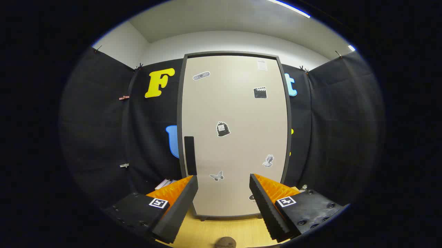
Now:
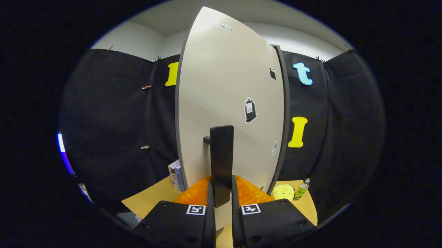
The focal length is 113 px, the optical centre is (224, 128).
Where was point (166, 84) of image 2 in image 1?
[146, 95]
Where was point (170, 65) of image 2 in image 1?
[151, 74]
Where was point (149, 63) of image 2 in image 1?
[129, 70]
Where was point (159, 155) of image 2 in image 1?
[140, 174]
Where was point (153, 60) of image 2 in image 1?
[134, 67]
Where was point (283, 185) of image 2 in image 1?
hidden
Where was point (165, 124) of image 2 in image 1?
[144, 140]
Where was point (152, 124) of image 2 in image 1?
[130, 139]
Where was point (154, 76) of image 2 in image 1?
[134, 85]
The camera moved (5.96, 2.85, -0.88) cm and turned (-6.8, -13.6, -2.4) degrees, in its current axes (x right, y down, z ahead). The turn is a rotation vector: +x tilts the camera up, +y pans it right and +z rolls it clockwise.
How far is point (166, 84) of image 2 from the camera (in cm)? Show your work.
In image 1: (146, 95)
Lens distortion: too large to triangulate
Estimated depth ~ 87.9 cm
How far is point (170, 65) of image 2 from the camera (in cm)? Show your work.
In image 1: (151, 74)
Lens distortion: too large to triangulate
Estimated depth ~ 84.0 cm
